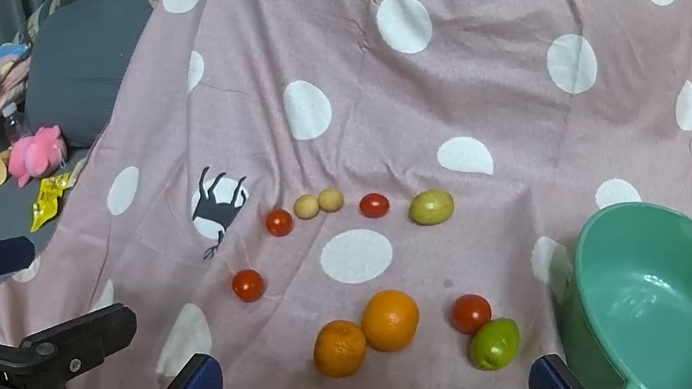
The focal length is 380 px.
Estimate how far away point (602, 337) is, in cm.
18.5
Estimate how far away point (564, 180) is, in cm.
41.8
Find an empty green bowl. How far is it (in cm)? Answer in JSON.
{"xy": [678, 318], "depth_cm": 27.3}
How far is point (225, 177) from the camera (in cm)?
39.4
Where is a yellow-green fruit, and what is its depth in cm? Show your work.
Location: (430, 207)
Endpoints: (408, 207), (454, 207)
Size in pixels = 454 − 408 = 46 px
Actual size ≈ 4.6 cm
Distance = focal length × actual size ÷ size in pixels = 380 × 4.6 ÷ 46 = 38.0 cm
